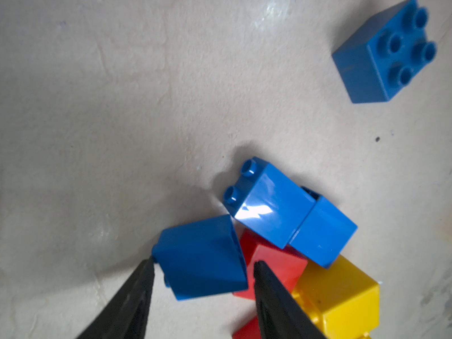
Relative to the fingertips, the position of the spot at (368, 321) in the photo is lower.
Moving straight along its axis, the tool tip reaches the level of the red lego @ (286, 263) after 1.4 cm.
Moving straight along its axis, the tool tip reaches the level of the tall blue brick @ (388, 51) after 4.0 cm.
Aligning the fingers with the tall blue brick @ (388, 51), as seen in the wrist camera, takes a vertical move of 9.2 cm up.
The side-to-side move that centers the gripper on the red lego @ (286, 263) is 4.9 cm right.
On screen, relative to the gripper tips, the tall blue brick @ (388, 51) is higher.
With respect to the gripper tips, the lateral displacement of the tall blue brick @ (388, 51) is 8.8 cm right.
